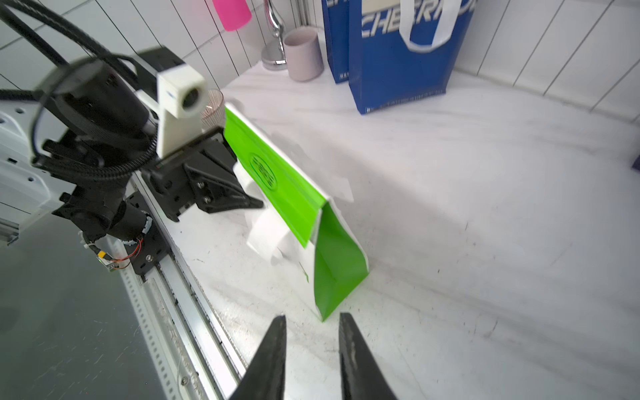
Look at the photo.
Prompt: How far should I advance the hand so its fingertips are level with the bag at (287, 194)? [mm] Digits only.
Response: 60

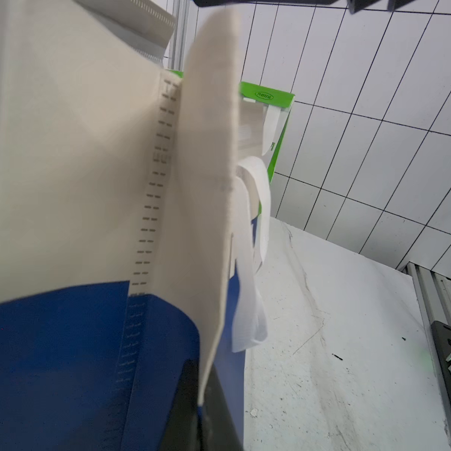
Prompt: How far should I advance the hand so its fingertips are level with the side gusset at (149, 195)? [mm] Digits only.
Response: 25

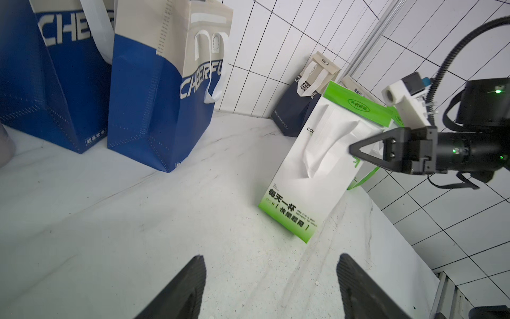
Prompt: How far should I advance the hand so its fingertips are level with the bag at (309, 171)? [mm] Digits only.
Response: 224

